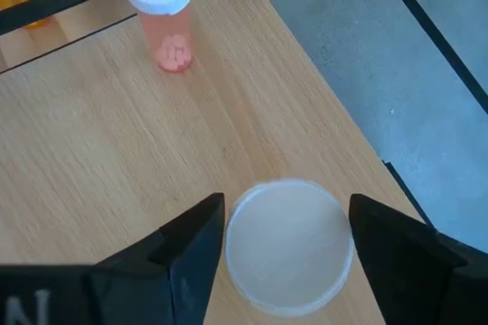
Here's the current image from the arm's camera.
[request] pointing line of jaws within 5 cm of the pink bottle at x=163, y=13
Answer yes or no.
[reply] No.
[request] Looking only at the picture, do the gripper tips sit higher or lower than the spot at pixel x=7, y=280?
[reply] In the picture, the gripper tips appear higher than the spot at pixel x=7, y=280.
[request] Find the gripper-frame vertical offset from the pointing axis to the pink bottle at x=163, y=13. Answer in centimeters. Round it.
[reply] It's 7 cm up.
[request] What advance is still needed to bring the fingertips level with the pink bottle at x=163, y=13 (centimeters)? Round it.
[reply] It's 4 cm.
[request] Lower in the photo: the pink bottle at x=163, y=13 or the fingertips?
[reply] The fingertips are lower in the photo.
